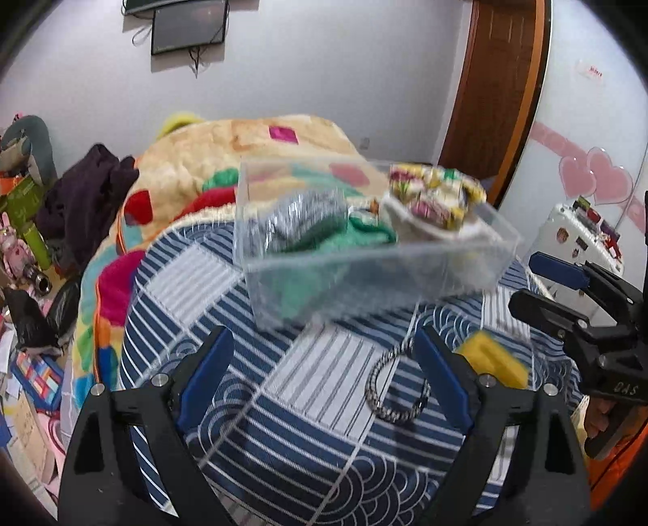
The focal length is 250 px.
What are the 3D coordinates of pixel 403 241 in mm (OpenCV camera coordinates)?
(64, -16, 195)

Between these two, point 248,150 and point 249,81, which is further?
point 249,81

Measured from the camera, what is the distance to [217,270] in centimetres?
21.1

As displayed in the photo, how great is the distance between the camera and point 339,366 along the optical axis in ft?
0.54

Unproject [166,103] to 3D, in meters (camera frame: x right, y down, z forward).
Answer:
(-0.856, -0.859, 0.939)

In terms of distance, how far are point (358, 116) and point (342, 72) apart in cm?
36.2

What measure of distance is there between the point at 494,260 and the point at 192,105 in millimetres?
1489

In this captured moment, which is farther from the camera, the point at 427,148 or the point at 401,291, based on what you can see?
the point at 427,148

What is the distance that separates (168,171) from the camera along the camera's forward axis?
0.49 m

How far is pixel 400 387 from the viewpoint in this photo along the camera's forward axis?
155mm

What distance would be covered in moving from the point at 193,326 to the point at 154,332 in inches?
1.42

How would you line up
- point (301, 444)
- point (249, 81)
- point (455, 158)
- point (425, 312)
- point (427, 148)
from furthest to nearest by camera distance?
point (427, 148) → point (455, 158) → point (249, 81) → point (425, 312) → point (301, 444)

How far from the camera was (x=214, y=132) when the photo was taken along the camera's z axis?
591mm

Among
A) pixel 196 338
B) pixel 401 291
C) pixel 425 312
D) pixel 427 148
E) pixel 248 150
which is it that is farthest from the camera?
pixel 427 148

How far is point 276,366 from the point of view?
157 millimetres

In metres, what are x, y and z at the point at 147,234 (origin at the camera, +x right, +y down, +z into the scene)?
(-0.383, -0.058, 0.437)

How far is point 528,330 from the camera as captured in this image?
19.5cm

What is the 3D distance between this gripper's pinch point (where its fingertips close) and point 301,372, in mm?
50

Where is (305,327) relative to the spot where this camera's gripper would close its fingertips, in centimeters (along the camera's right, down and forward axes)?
(-1.5, 1.5, 5.2)

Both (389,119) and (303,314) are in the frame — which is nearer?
(303,314)

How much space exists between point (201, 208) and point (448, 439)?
461mm

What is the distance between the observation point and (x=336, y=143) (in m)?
0.72

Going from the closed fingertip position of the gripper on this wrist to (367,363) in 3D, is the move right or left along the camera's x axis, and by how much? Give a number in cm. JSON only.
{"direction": "right", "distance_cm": 3.1}

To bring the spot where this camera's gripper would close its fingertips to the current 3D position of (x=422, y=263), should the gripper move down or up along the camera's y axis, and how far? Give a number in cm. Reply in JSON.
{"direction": "up", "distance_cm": 3.4}

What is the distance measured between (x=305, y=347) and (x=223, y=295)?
80 millimetres

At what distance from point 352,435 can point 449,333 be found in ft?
0.40

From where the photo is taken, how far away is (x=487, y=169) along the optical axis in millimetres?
1580
